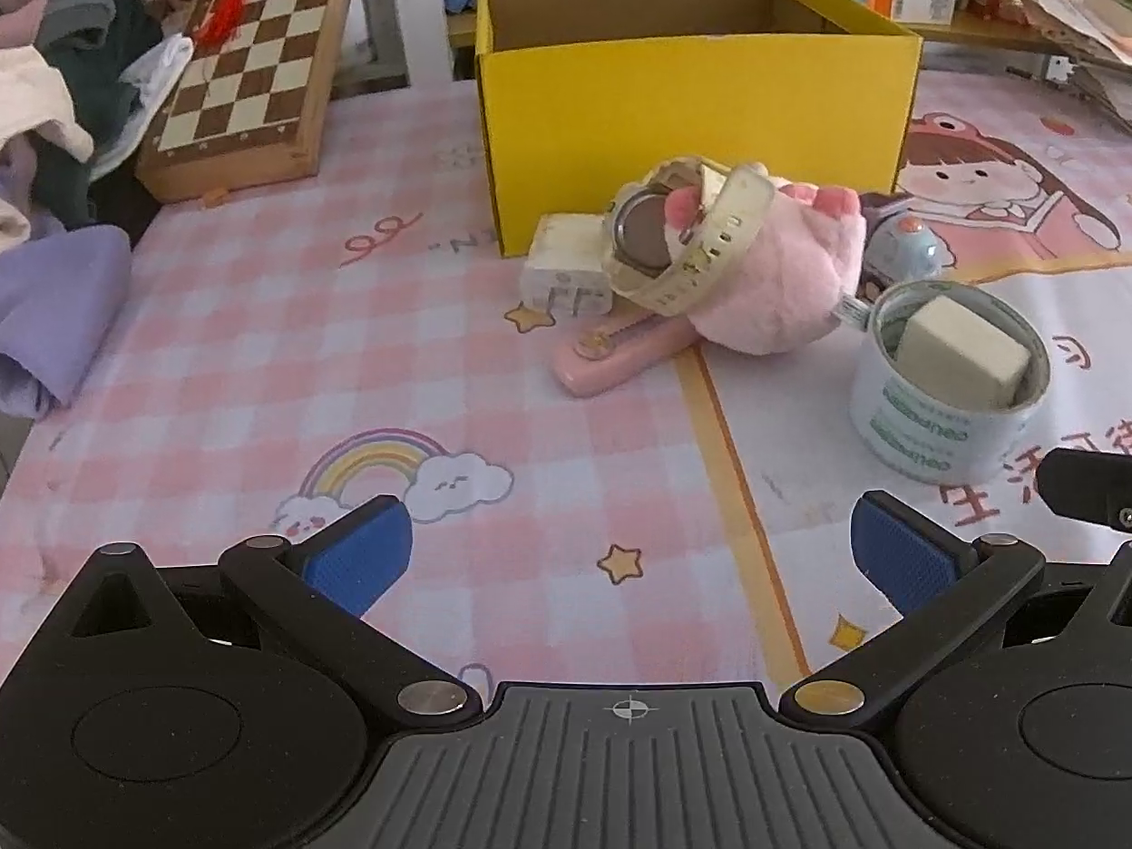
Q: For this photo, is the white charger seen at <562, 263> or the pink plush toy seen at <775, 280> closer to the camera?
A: pink plush toy
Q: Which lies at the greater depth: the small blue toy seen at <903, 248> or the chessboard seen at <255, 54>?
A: chessboard
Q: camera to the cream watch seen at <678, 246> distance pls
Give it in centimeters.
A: 26.9
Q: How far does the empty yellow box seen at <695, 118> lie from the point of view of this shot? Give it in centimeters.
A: 32.3
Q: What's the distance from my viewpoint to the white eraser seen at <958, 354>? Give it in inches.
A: 10.0
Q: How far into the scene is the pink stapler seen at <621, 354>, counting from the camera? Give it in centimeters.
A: 29.2
